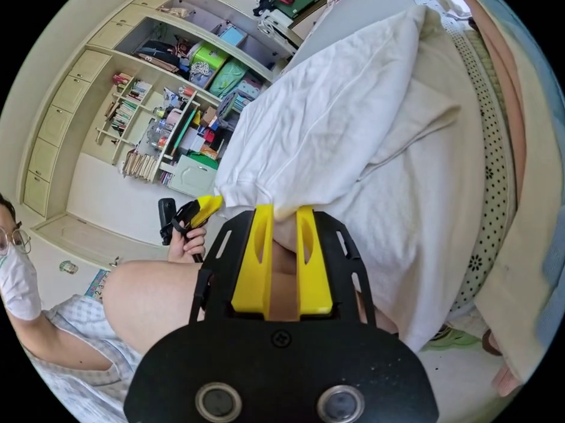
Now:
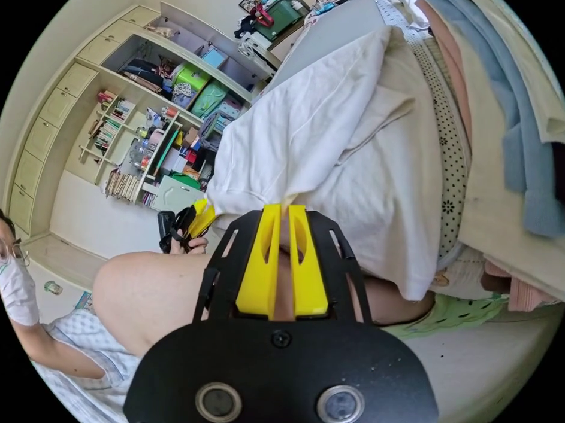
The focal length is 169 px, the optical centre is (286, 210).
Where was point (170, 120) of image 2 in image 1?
[187, 100]
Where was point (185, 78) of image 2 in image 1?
[202, 56]
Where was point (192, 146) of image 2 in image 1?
[210, 125]
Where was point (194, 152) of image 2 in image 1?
[212, 132]
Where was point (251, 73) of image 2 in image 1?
[271, 51]
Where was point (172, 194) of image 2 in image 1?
[190, 173]
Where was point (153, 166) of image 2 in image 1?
[170, 145]
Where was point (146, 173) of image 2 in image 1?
[163, 153]
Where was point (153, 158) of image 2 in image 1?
[170, 138]
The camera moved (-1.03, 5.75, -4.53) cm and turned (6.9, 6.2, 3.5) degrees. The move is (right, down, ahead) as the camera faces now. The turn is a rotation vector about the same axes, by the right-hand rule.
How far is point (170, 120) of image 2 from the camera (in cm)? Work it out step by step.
Match in image 1: (187, 100)
Lens distortion: too large to triangulate
Depth by eye ≈ 207.0 cm
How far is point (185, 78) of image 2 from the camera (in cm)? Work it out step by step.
Match in image 1: (202, 56)
Lens distortion: too large to triangulate
Depth by eye ≈ 196.4 cm
